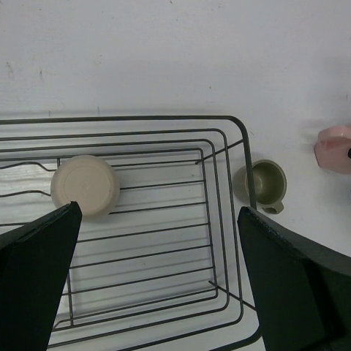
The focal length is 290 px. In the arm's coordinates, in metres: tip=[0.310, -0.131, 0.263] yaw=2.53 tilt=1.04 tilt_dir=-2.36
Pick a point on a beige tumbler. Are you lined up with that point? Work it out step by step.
Beige tumbler: pixel (86, 185)
Spot straight below the gripper: (114, 213)
Offset right in the image: about -0.038 m
Offset up in the image: about 0.023 m
Image right, in the arm's axes = (cos(yaw), sin(yaw)) = (cos(2.53), sin(2.53)) = (-0.819, 0.574)
Image up, in the arm's axes = (-sin(yaw), cos(yaw)) = (-0.574, -0.819)
Move = offset right * image right + offset up * image up = -0.038 * (-0.819, 0.574) + 0.023 * (-0.574, -0.819) = (0.018, -0.041) m
New position = tip + move = (0.310, -0.131) + (0.018, -0.041) = (0.328, -0.172) m
Length of the move = sqrt(0.018^2 + (-0.041)^2) = 0.045 m
Lined up (within 0.02 m)? 0.045 >= 0.02, so no
